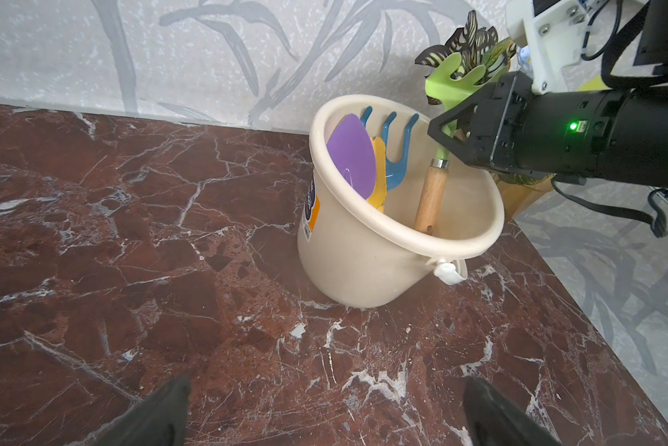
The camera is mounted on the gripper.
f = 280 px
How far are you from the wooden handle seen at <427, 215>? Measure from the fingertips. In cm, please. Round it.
28 centimetres
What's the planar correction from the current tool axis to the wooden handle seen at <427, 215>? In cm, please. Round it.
right by 12 centimetres, down by 4 centimetres
